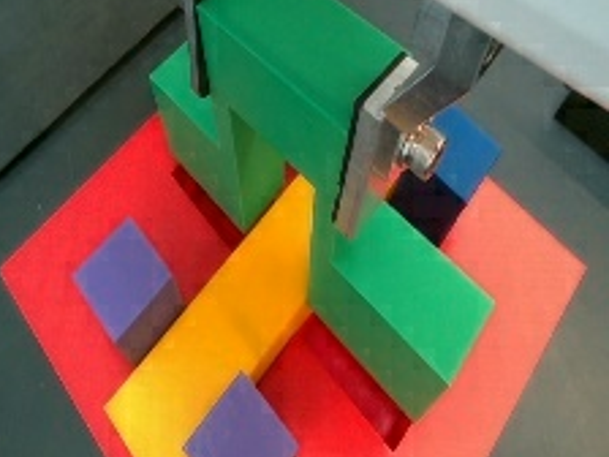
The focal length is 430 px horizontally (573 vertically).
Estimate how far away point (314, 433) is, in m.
0.203
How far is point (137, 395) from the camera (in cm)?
18.3
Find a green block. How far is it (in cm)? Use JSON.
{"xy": [403, 308], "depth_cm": 16.2}
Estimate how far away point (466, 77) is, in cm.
9.3
